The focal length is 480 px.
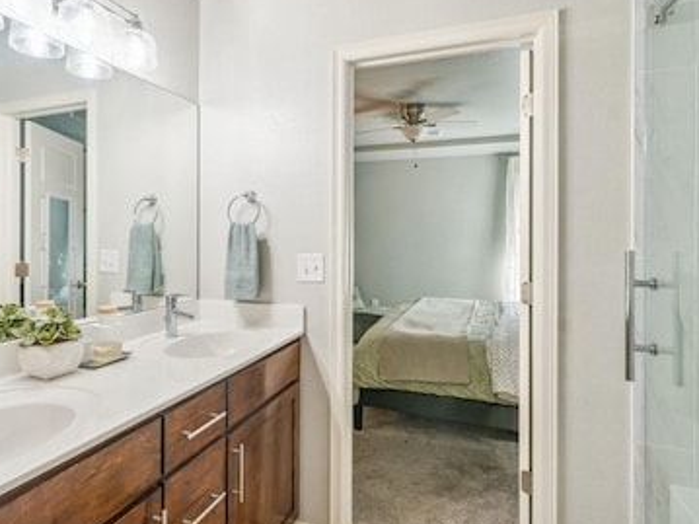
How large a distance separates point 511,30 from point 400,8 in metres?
0.43

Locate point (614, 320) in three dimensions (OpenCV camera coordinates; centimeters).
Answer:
(87, 19, 170)

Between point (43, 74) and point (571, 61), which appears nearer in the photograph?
point (43, 74)

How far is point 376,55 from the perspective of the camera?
1.86 metres

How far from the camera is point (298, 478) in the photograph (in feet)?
6.71

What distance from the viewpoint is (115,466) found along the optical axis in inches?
39.4

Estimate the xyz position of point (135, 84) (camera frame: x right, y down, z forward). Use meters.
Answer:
(-0.84, -0.69, 1.75)

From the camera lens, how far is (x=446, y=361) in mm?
3046

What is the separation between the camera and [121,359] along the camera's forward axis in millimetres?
1516

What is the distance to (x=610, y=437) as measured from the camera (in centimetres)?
172

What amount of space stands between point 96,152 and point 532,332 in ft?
5.55

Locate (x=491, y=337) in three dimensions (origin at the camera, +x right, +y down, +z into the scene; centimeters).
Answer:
(88, 47, 316)

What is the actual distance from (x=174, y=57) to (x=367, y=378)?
2202mm

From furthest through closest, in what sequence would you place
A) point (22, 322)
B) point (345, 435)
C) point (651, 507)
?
point (345, 435) > point (651, 507) > point (22, 322)

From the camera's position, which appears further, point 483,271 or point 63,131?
point 483,271

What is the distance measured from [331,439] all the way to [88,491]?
1.18 metres

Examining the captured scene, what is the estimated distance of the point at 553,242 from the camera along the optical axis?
5.62 ft

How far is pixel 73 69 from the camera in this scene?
1.49m

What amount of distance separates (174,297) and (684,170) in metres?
1.82

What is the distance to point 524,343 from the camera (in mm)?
1838

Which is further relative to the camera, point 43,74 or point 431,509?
point 431,509

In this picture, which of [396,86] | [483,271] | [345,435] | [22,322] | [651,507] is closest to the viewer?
[22,322]

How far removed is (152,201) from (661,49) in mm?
1873
